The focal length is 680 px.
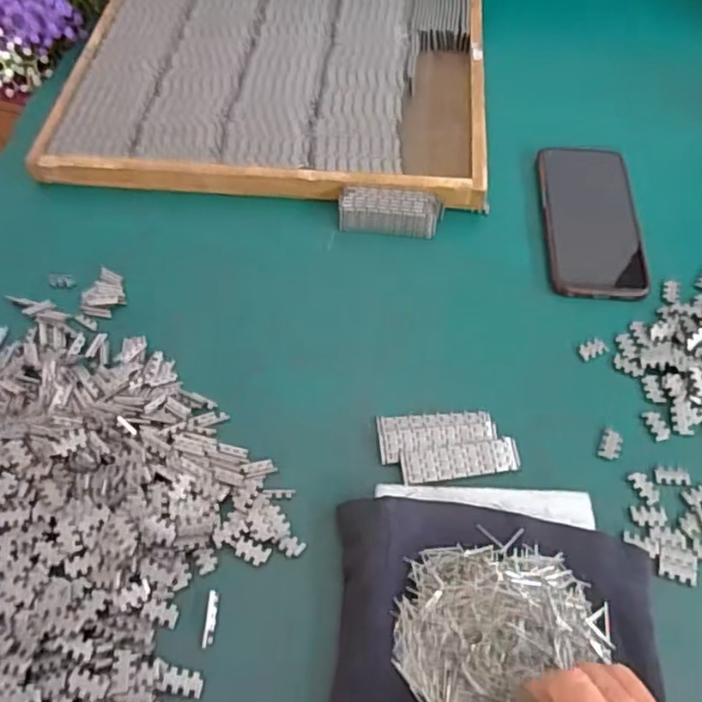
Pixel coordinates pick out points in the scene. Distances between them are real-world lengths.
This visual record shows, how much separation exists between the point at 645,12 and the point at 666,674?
0.66 m

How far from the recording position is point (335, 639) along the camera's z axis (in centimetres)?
39.8

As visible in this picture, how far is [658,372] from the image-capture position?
0.50 metres

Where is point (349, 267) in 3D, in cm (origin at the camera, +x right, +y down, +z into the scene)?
(-0.2, -6.9, 55.2)

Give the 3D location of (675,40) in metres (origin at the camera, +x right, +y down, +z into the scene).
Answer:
(0.335, -0.321, 0.696)

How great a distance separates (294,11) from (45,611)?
23.65 inches

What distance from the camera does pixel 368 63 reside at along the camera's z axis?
0.65 meters

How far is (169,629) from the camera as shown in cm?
39.8

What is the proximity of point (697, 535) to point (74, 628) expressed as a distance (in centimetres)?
38.2

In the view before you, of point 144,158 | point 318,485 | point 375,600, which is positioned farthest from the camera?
point 144,158

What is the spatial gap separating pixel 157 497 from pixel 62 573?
6.9cm

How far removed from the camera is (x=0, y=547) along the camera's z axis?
417 millimetres

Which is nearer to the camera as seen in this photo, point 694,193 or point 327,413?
point 327,413

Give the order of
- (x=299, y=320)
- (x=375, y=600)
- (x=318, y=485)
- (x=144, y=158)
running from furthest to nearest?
(x=144, y=158)
(x=299, y=320)
(x=318, y=485)
(x=375, y=600)

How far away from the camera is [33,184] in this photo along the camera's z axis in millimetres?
594

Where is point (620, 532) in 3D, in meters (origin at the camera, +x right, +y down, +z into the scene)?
(0.170, 0.114, 0.435)

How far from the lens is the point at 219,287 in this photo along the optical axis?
535mm

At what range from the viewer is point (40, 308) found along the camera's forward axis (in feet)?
1.70

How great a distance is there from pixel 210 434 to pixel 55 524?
0.363 ft

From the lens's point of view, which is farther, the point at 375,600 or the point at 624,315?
the point at 624,315

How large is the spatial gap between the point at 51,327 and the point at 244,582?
9.69 inches

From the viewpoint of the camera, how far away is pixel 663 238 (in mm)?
563
